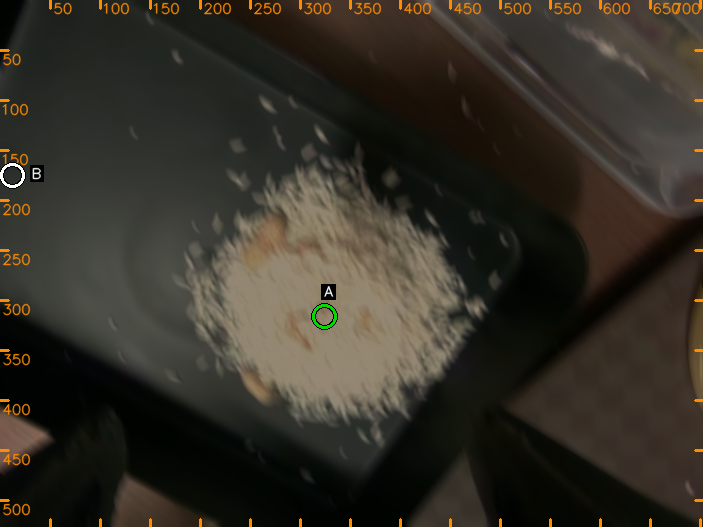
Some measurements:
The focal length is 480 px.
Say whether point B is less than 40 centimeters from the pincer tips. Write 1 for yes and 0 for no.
1
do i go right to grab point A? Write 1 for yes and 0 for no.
1
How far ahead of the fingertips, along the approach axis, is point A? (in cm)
12 centimeters
